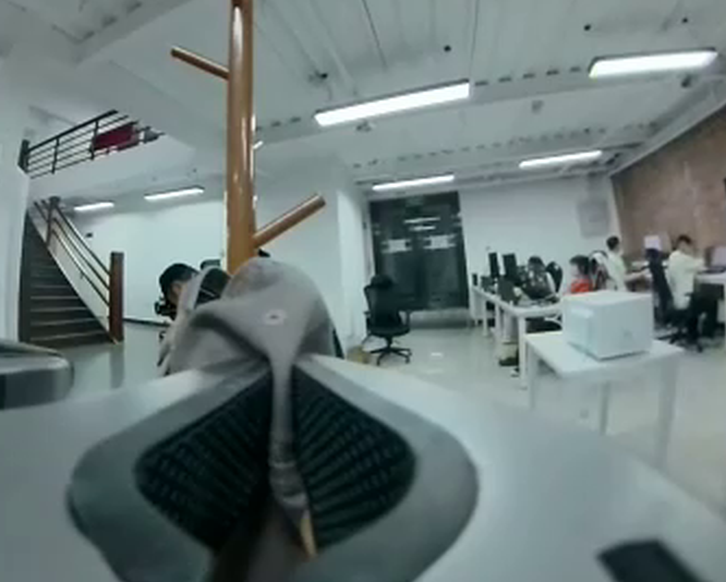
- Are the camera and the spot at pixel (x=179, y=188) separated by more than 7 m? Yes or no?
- no
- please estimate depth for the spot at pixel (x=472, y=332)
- 5.19 m
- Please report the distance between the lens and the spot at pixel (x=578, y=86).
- 2.51 m
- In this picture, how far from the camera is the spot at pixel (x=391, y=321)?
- 4.57 m
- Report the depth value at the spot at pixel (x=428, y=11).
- 1.64 m
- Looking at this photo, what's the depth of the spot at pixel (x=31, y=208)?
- 3.56 m
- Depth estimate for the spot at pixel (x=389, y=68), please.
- 2.26 m
